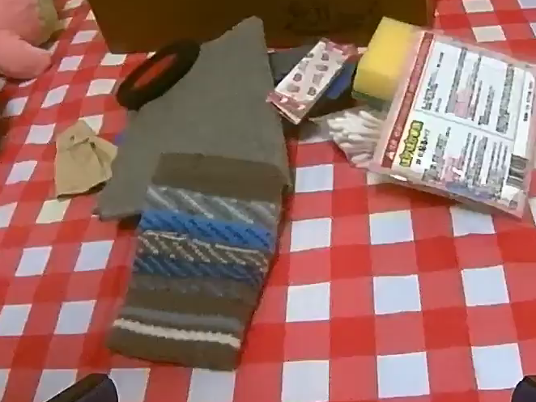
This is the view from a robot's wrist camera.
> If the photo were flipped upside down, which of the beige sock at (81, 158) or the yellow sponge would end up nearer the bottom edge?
The yellow sponge.
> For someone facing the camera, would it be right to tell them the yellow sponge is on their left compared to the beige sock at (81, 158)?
Yes.
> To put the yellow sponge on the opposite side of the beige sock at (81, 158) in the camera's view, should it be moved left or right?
Left.
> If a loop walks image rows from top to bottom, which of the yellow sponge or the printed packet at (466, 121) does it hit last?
The printed packet.
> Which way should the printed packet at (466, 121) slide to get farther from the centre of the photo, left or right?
Right.
